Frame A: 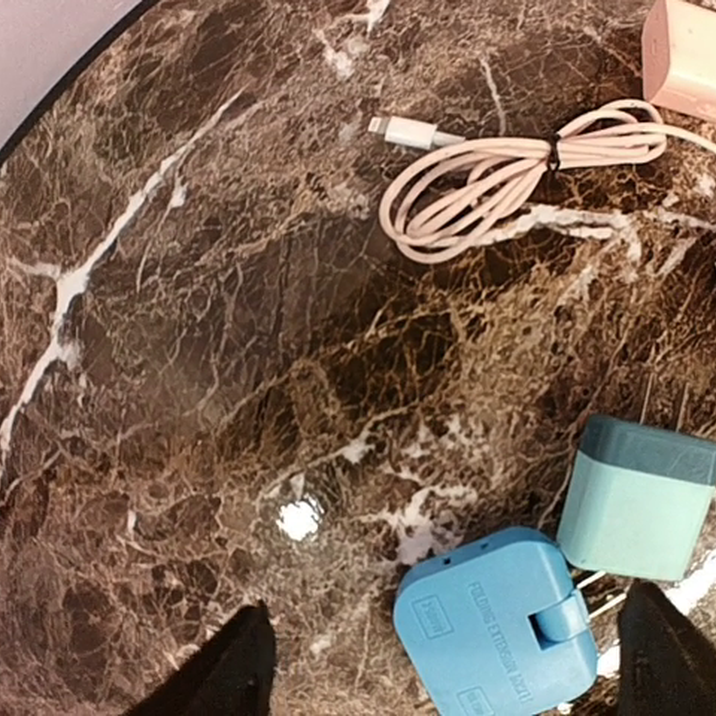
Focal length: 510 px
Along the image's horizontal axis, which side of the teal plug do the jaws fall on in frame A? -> left
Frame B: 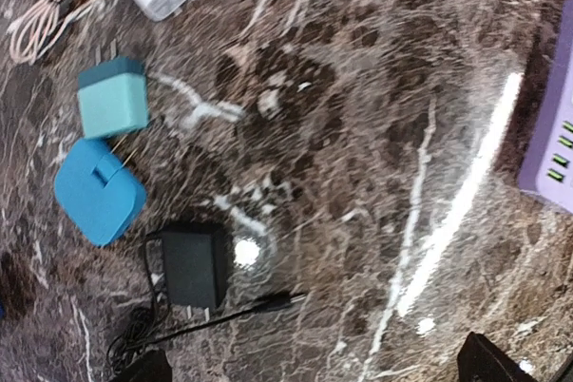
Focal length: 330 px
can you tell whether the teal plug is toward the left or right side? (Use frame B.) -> left
